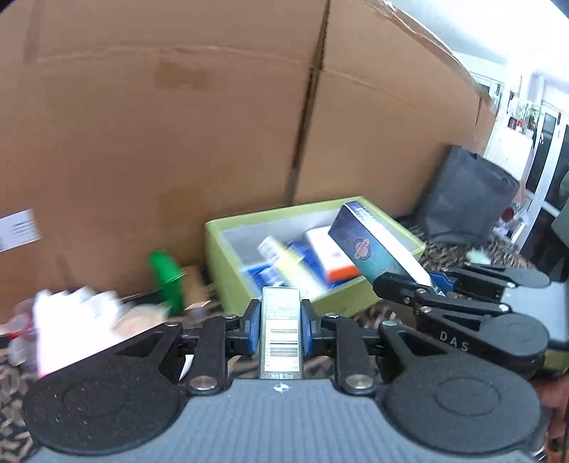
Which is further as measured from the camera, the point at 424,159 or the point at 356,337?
the point at 424,159

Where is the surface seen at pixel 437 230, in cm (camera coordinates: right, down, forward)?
(38.4, -3.2, 57.7)

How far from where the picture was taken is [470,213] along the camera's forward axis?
0.527 meters

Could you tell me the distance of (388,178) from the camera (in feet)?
1.608

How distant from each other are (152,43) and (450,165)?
63.2cm

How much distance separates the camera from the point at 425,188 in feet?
1.962

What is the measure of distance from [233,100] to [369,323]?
0.327 meters

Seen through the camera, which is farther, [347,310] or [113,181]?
[347,310]

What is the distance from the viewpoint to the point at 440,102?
0.448 m

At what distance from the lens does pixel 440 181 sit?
554 mm

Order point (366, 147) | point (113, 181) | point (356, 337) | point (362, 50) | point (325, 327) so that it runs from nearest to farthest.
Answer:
point (356, 337) < point (325, 327) < point (113, 181) < point (362, 50) < point (366, 147)

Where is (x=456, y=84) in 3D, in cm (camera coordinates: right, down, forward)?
(41.5, -37.9, 44.6)

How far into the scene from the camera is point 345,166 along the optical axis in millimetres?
410

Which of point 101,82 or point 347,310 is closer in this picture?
point 101,82

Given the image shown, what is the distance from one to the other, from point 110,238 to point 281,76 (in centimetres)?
28.0

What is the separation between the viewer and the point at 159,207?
28.6 cm

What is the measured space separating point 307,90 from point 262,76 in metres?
0.069

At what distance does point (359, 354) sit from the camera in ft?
0.242

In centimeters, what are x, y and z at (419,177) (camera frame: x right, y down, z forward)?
(32.5, -15.5, 55.5)

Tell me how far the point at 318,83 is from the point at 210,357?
1.117 feet

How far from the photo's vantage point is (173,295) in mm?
292

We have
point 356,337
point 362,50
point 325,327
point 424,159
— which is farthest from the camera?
point 424,159

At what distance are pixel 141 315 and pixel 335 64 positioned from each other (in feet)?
1.319
